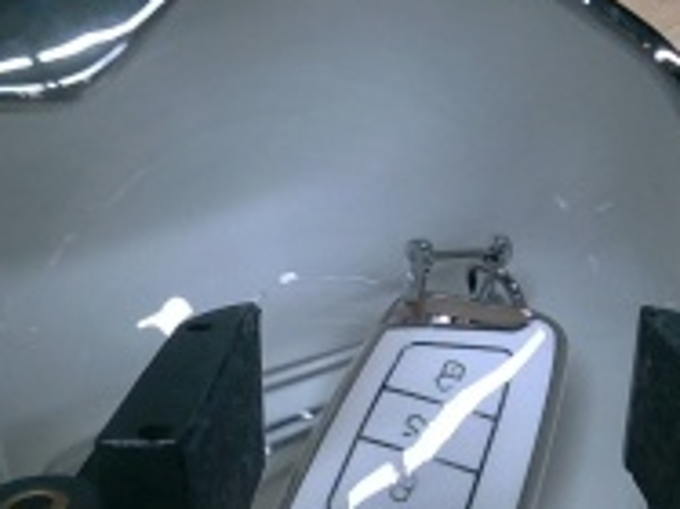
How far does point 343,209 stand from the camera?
6.25 inches

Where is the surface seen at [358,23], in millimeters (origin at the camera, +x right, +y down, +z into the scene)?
(3, -39, 137)

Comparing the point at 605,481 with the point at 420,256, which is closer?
the point at 605,481

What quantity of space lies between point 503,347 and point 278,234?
52mm

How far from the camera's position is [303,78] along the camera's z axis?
144 millimetres

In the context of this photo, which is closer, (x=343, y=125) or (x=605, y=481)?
(x=605, y=481)

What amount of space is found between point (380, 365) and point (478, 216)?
0.115 feet

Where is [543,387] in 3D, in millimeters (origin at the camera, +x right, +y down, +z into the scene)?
(36, 24, 138)

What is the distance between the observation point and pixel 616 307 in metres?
0.135

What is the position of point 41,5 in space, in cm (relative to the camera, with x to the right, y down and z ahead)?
(-3.2, -2.7, 8.9)

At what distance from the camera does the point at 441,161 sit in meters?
0.151

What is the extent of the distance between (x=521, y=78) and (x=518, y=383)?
2.09 inches

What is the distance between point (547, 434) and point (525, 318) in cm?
2.3

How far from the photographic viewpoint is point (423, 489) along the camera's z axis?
0.423 ft

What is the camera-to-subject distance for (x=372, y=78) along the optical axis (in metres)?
0.145

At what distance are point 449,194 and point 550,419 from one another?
0.047 m

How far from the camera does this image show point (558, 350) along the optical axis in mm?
142

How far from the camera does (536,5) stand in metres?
0.128

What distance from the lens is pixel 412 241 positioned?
155mm

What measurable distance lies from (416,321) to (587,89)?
5.0 cm

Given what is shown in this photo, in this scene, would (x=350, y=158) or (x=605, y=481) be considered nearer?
(x=605, y=481)
